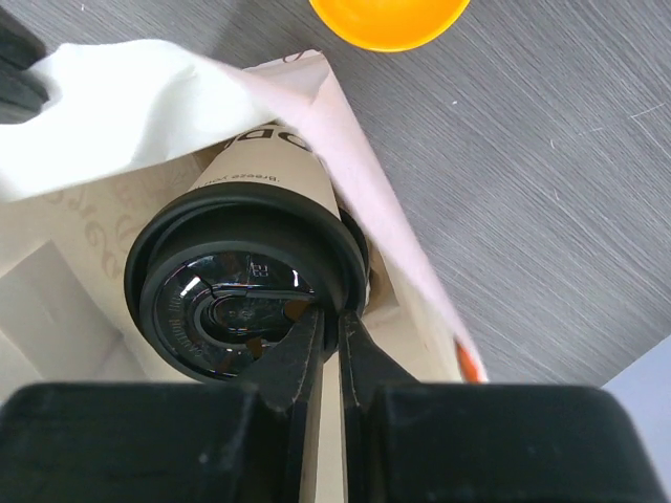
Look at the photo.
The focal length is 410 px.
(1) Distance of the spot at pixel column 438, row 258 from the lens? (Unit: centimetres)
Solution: The depth is 40.0 cm.
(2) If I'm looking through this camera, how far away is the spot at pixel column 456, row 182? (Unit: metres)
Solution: Maybe 0.363 m.
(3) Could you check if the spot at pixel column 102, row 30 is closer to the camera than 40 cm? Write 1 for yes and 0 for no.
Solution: 1
